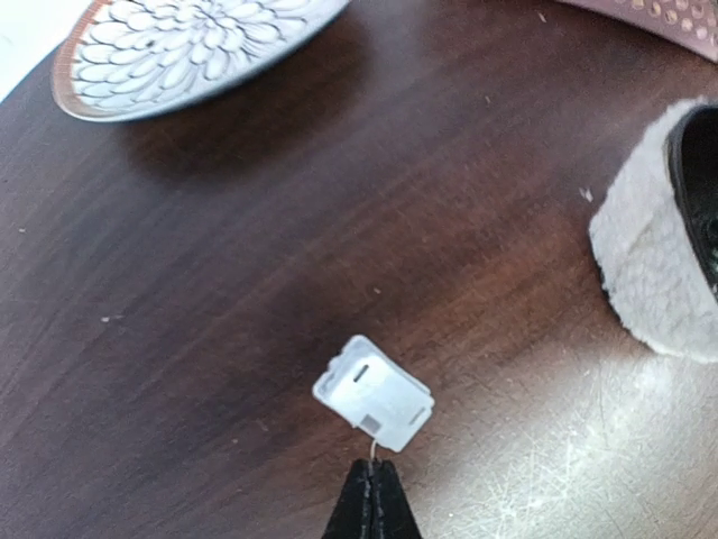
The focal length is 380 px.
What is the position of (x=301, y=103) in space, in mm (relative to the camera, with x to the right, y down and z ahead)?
(-35, -91, 177)

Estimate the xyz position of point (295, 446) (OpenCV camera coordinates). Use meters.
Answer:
(-0.030, 0.066, 0.140)

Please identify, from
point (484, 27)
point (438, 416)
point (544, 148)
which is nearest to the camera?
point (438, 416)

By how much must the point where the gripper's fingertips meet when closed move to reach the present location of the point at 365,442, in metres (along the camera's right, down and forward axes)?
(-0.003, 0.011, 0.047)

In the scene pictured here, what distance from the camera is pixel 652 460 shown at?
5.05 inches

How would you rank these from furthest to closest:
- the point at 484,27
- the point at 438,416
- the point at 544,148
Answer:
1. the point at 484,27
2. the point at 544,148
3. the point at 438,416

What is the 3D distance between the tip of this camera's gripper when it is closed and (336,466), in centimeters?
5.1

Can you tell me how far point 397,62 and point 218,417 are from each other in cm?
19.6

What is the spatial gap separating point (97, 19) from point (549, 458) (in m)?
0.38

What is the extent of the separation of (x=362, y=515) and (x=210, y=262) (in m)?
0.13

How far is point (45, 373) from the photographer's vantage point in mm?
151

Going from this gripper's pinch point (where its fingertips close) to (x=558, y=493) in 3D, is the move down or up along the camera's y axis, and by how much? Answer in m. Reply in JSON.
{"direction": "down", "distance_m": 0.037}

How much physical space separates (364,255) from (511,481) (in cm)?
11.3

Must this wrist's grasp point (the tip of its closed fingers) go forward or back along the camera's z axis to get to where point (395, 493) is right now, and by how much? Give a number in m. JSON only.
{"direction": "back", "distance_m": 0.019}

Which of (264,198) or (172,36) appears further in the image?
(172,36)

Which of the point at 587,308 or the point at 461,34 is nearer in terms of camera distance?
the point at 587,308

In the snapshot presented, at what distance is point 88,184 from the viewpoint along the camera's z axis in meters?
0.17

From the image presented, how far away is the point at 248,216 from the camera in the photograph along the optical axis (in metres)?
0.16

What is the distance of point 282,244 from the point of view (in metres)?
0.16

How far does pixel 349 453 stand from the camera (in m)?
0.14

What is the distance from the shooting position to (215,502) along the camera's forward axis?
136mm

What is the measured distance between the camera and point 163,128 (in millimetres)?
180

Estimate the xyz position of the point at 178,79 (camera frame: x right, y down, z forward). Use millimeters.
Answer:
(-108, -115, 175)

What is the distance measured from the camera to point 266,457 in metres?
0.14

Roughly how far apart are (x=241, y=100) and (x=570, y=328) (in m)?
0.20

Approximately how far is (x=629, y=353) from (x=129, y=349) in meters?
0.23
